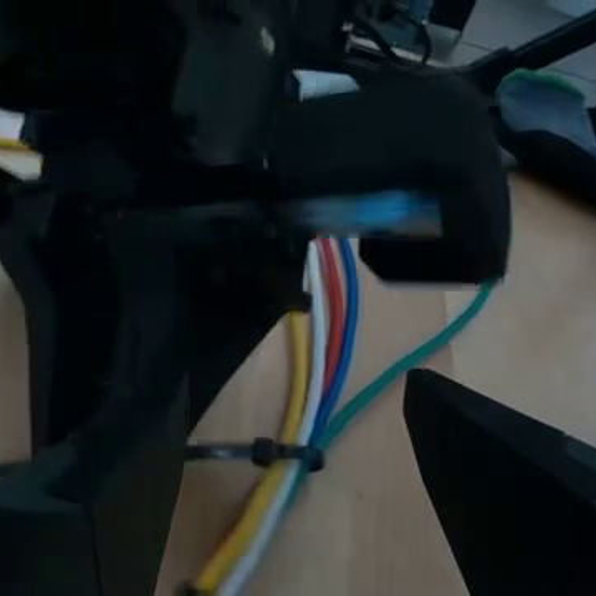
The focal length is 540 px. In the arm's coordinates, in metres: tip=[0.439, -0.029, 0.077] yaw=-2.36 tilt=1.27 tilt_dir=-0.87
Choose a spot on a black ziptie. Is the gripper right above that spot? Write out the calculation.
Black ziptie: at (259, 451)
Going straight down, the gripper lands at: (229, 558)
Offset right in the picture ≈ 0.008 m
Offset up in the picture ≈ 0.036 m
Picture right, in the arm's axes = (cos(yaw), sin(yaw)) = (cos(-2.36), sin(-2.36)) = (-0.710, -0.704)
Picture up, in the arm's axes = (-sin(yaw), cos(yaw)) = (0.704, -0.710)
Move = offset right * picture right + offset up * picture up = 0.008 * (-0.710, -0.704) + 0.036 * (0.704, -0.710) = (0.020, -0.031) m
Target = tip + move = (0.439, -0.029) + (0.020, -0.031) = (0.459, -0.060) m
Distance to move = sqrt(0.020^2 + (-0.031)^2) = 0.037 m
Lined up (within 0.02 m)? 0.037 >= 0.02, so no
